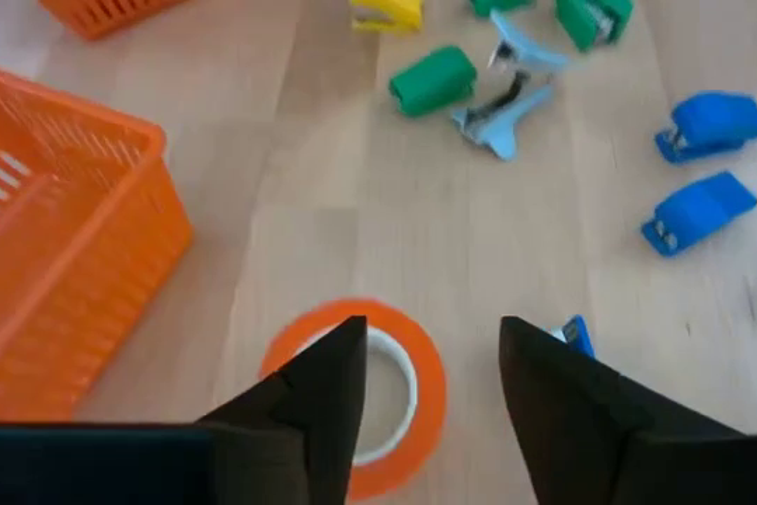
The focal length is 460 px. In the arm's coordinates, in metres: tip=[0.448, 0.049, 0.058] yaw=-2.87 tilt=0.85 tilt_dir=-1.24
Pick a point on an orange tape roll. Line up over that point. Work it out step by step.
Orange tape roll: at (387, 465)
Where the gripper would land: (430, 373)
Gap right in the picture ~ -0.014 m
Gap up in the picture ~ -0.026 m
Picture right, in the arm's axes = (cos(yaw), sin(yaw)) = (cos(-2.87), sin(-2.87)) = (-0.963, -0.268)
Picture up, in the arm's axes = (-sin(yaw), cos(yaw)) = (0.268, -0.963)
Move = gap right * picture right + gap up * picture up = -0.014 * (-0.963, -0.268) + (-0.026) * (0.268, -0.963) = (0.007, 0.029) m
New position = tip + move = (0.448, 0.049) + (0.007, 0.029) = (0.455, 0.078) m
Length of the move = sqrt(0.007**2 + 0.029**2) = 0.030 m
Lined up already (within 0.02 m)? 0.030 >= 0.02, so no
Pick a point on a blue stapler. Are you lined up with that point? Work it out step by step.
Blue stapler: at (704, 205)
Where the gripper would land: (430, 373)
Gap right in the picture ~ 0.102 m
Gap up in the picture ~ 0.059 m
Picture right, in the arm's axes = (cos(yaw), sin(yaw)) = (cos(-2.87), sin(-2.87)) = (-0.963, -0.268)
Picture up, in the arm's axes = (-sin(yaw), cos(yaw)) = (0.268, -0.963)
Move = gap right * picture right + gap up * picture up = 0.102 * (-0.963, -0.268) + 0.059 * (0.268, -0.963) = (-0.082, -0.084) m
New position = tip + move = (0.448, 0.049) + (-0.082, -0.084) = (0.366, -0.035) m
Length of the move = sqrt((-0.082)**2 + (-0.084)**2) = 0.117 m
Lined up (within 0.02 m)? 0.117 >= 0.02, so no
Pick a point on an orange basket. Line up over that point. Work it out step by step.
Orange basket: at (51, 156)
Where the gripper would land: (430, 373)
Gap right in the picture ~ -0.165 m
Gap up in the picture ~ 0.100 m
Picture right, in the arm's axes = (cos(yaw), sin(yaw)) = (cos(-2.87), sin(-2.87)) = (-0.963, -0.268)
Picture up, in the arm's axes = (-sin(yaw), cos(yaw)) = (0.268, -0.963)
Move = gap right * picture right + gap up * picture up = -0.165 * (-0.963, -0.268) + 0.100 * (0.268, -0.963) = (0.186, -0.052) m
New position = tip + move = (0.448, 0.049) + (0.186, -0.052) = (0.634, -0.003) m
Length of the move = sqrt(0.186**2 + (-0.052)**2) = 0.193 m
Lined up already (within 0.02 m)? 0.193 >= 0.02, so no
